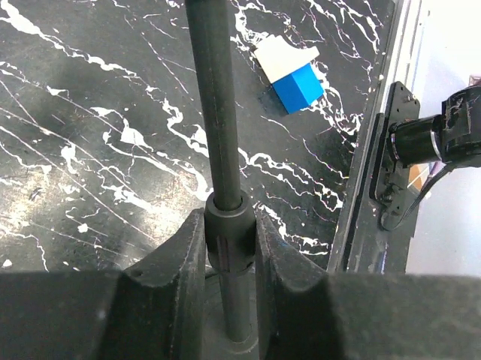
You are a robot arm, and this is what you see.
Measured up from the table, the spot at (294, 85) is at 2.7 centimetres.
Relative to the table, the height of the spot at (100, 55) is 0.0 centimetres.
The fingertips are 11.4 centimetres off the table.
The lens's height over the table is 24.4 centimetres.
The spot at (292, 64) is 3.2 centimetres above the table.
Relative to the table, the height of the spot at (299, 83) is 3.1 centimetres.
